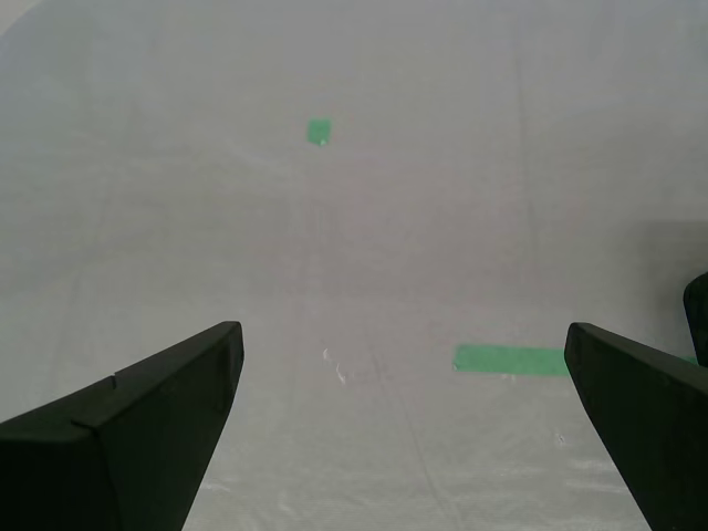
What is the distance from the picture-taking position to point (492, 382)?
0.29m

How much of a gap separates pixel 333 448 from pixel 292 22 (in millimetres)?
388

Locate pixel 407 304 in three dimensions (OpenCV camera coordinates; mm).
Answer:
(31, 25, 313)

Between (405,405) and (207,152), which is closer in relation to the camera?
(405,405)

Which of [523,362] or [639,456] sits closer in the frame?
[639,456]

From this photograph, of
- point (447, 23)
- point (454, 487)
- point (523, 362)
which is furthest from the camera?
point (447, 23)

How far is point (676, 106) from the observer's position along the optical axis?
1.231 ft

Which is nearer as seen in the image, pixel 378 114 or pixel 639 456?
pixel 639 456

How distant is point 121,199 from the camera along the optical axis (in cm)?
35.1

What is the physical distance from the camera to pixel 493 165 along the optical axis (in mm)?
356

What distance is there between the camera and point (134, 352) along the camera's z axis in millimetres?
304

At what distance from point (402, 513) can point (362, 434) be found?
52 mm

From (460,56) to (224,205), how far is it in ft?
0.84

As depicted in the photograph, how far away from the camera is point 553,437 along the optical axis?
0.28 meters

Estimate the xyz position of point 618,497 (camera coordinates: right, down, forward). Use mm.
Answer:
(158, 141, 267)

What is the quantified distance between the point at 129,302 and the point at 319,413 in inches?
6.42

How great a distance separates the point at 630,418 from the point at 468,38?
0.41 m

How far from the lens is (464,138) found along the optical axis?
1.199 feet

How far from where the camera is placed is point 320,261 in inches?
12.83

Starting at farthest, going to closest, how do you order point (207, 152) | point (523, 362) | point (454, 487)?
1. point (207, 152)
2. point (523, 362)
3. point (454, 487)

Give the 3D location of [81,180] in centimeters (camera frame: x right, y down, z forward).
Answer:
(-23.7, -7.6, 35.9)

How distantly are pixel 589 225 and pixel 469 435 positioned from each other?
0.610ft

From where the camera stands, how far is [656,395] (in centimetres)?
7.7
